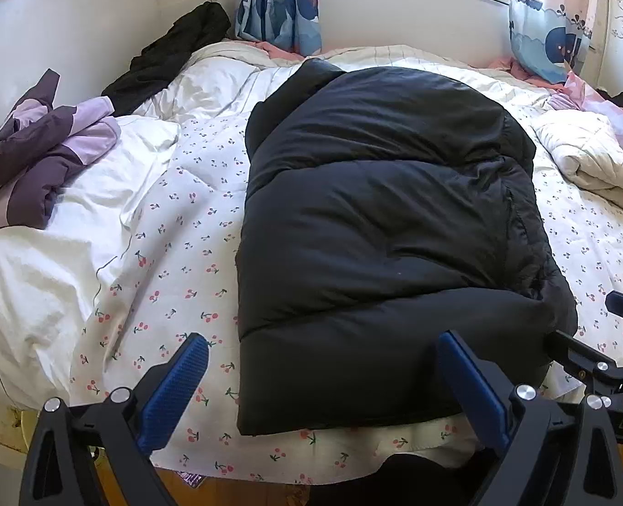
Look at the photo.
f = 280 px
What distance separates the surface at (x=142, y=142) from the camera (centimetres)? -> approximately 44.3 cm
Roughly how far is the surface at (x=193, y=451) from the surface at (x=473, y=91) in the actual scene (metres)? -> approximately 0.414 m
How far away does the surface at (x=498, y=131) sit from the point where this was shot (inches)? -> approximately 8.1 in
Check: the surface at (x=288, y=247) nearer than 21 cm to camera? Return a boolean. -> true
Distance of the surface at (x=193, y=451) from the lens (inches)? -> approximately 7.2 in
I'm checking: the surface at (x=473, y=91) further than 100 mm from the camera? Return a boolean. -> true
